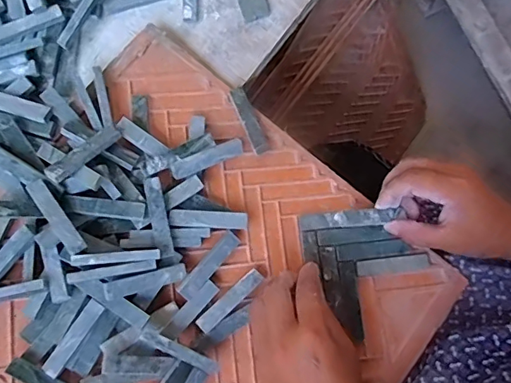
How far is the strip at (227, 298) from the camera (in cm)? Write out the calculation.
Endpoints: (199, 328), (259, 272)
Physical size ≈ 6.6 cm
Size in the image = √((259 - 199)² + (328 - 272)²) = 82 px
Focal length ≈ 480 px
Depth = focal length × physical size / size in the image = 480 × 6.6 / 82 = 38.6 cm
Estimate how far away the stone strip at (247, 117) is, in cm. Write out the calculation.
Endpoints: (234, 88), (264, 152)
Physical size ≈ 6.1 cm
Size in the image = √((264 - 234)² + (152 - 88)²) = 71 px
Depth = focal length × physical size / size in the image = 480 × 6.1 / 71 = 41.2 cm
